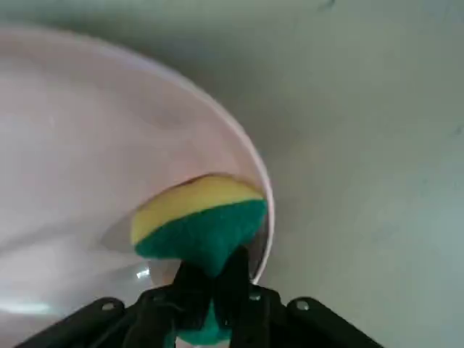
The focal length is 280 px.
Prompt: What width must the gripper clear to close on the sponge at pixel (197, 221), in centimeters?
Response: ~6 cm

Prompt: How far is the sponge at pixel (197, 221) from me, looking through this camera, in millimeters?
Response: ~137 mm

